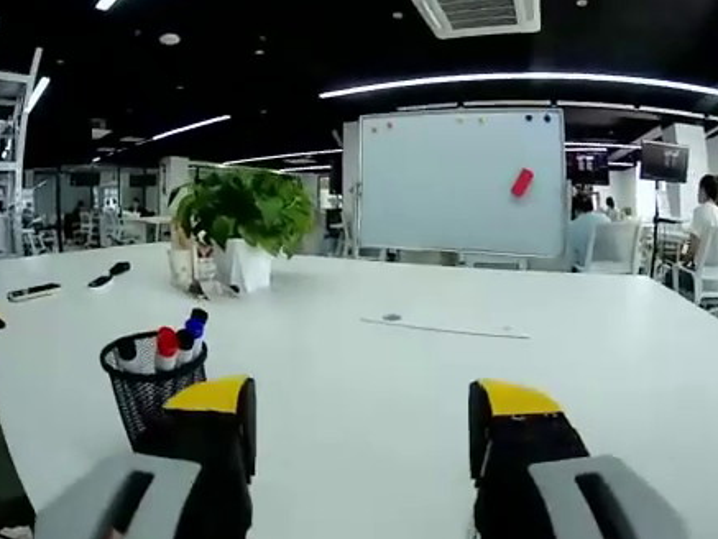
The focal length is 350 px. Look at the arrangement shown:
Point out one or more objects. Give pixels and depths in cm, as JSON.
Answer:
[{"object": "whiteboard", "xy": [460, 183], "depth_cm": 133.2}, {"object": "pen holder", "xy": [148, 393], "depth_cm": 19.3}]

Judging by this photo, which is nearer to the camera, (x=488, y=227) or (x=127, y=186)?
(x=488, y=227)

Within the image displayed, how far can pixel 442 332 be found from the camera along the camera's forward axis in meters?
0.558

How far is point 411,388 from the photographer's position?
1.259ft

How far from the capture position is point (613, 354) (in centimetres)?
39.7

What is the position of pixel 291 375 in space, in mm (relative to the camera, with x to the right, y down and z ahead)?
(-82, 133, 411)

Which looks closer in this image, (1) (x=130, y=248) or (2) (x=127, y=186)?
(1) (x=130, y=248)

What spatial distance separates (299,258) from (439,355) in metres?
0.929

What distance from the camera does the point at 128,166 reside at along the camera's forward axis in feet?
16.353

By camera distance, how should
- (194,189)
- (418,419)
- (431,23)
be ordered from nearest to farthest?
1. (418,419)
2. (194,189)
3. (431,23)

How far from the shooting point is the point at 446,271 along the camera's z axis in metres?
1.045

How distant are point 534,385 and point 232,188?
0.695 meters

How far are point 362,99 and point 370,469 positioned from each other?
198.67 inches

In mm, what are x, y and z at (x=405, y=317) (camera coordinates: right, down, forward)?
(85, 91, 636)

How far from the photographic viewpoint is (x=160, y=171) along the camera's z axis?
17.321 feet

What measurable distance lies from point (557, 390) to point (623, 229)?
2.364m

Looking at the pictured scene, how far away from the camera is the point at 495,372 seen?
0.406 meters

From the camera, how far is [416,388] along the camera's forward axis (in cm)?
38.4
